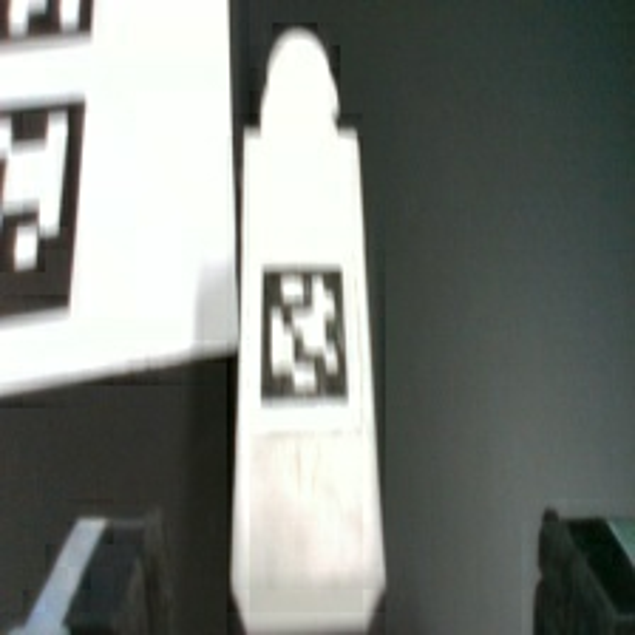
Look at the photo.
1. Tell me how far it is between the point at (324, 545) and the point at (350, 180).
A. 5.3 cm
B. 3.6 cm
A
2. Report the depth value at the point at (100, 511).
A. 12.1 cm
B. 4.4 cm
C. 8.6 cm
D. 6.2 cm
A
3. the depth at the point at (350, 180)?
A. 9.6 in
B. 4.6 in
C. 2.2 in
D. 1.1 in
B
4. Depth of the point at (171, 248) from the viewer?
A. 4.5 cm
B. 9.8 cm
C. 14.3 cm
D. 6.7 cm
C
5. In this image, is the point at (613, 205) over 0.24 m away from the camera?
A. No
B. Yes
A
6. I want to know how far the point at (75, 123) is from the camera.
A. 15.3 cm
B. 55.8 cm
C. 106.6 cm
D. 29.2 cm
A
